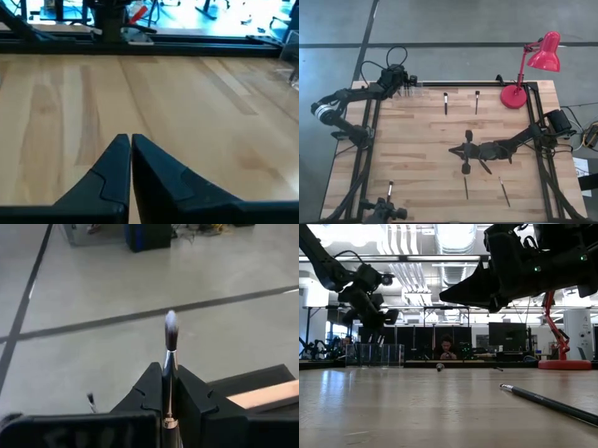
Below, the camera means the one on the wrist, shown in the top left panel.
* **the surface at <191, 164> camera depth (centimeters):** 29
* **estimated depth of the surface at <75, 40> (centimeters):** 48
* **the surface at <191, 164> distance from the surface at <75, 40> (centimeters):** 32
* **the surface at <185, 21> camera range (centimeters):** 363
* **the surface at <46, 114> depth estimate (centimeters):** 32
